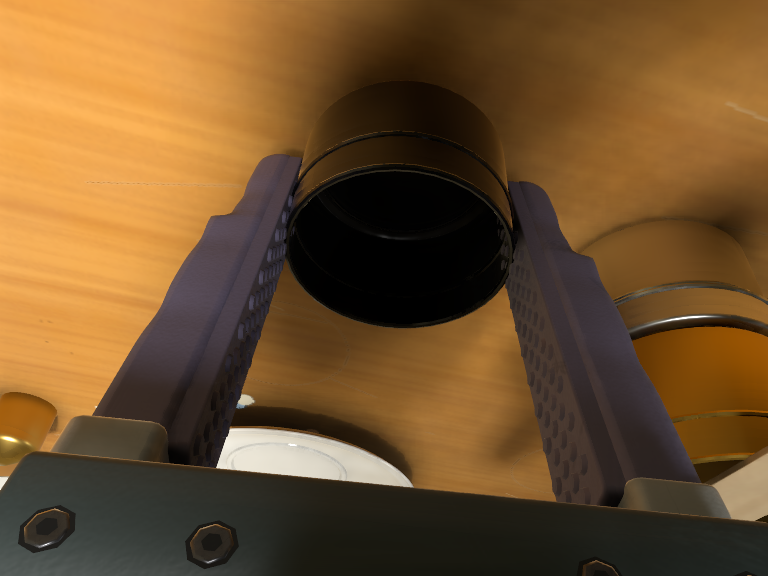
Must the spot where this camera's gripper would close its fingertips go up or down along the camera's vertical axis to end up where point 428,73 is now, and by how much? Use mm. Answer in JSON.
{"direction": "up", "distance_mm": 32}

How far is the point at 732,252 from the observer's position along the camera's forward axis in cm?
18.7

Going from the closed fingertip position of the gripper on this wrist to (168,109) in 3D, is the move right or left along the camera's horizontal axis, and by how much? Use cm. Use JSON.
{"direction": "left", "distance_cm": 6.7}

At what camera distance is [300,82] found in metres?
0.165

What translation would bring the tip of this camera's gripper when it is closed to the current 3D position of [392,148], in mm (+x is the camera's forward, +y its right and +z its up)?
(-37, -3, 5)

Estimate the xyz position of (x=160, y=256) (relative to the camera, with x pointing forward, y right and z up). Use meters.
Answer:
(0.222, -0.082, 0.012)

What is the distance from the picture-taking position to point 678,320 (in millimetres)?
167

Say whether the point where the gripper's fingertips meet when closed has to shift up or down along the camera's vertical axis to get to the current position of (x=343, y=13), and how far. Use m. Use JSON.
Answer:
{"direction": "up", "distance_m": 0.043}

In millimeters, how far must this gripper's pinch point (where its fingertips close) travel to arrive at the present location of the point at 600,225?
73

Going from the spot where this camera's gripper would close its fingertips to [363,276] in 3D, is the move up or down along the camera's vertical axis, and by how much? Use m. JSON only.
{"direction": "down", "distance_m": 0.022}

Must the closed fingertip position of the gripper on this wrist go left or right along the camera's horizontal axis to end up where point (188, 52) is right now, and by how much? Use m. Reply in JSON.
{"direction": "left", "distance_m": 0.057}

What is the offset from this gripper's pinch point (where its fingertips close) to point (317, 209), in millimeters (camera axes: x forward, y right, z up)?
(8, -24, -3)

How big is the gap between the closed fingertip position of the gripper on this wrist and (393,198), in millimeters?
11

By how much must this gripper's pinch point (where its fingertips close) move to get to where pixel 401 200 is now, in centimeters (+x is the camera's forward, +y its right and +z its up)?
(1.1, 0.0, 0.1)

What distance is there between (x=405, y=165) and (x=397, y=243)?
64 mm

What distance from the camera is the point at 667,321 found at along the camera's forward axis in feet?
0.549

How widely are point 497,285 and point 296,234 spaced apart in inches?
2.09

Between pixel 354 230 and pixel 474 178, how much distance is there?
0.204ft

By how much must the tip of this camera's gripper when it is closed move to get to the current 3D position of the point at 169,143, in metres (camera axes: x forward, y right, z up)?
(0.017, -0.070, 0.019)

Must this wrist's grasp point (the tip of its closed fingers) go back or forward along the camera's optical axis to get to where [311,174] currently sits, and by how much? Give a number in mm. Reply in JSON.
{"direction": "back", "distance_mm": 29}
